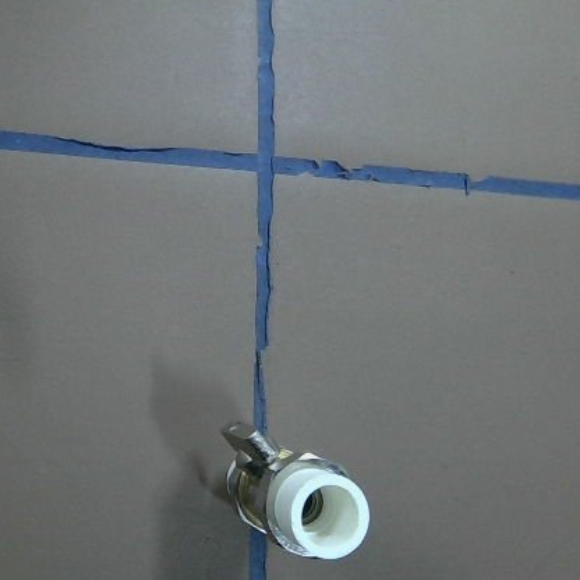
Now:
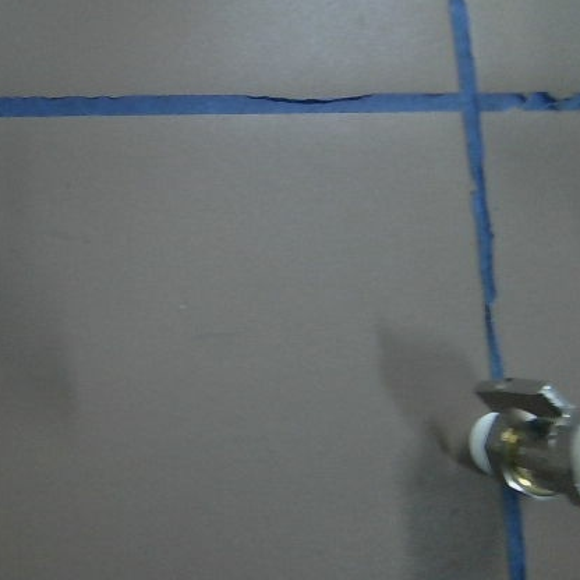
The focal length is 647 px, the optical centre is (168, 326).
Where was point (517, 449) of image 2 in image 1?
[248, 487]
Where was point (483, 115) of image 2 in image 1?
[277, 177]
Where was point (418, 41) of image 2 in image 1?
[225, 103]
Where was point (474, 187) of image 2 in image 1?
[260, 243]
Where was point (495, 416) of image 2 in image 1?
[236, 455]
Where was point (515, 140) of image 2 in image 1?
[303, 203]
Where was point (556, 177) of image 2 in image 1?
[337, 242]
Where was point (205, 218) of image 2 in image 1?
[2, 245]
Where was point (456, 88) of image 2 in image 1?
[255, 150]
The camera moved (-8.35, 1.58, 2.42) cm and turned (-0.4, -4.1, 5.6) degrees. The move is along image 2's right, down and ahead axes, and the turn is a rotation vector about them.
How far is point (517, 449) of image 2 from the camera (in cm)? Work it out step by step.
Match in image 1: (248, 487)
Lens distortion: small
Corrected for the turn = (248, 487) rotated by (0.4, 4.1, -5.6) degrees = (311, 473)
Disparity in x = 311 − 517 = -206 px
Pixels from centre = 311 − 168 = 143 px
Depth = (focal length × move right − pixels from centre × move ahead) ÷ disparity = (647 × (-8.35) − 143 × 2.42) ÷ (-206) = (-5402.45 − 346.06) ÷ (-206) = -5748.51 ÷ (-206) = 27.9 cm
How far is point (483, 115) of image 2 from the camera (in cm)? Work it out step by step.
Match in image 1: (277, 177)
Lens distortion: small
Corrected for the turn = (277, 177) rotated by (0.4, 4.1, -5.6) degrees = (310, 158)
Disparity in x = 310 − 483 = -173 px
Pixels from centre = 310 − 168 = 142 px
Depth = (focal length × move right − pixels from centre × move ahead) ÷ disparity = (647 × (-8.35) − 142 × 2.42) ÷ (-173) = (-5402.45 − 343.64) ÷ (-173) = -5746.09 ÷ (-173) = 33.2 cm
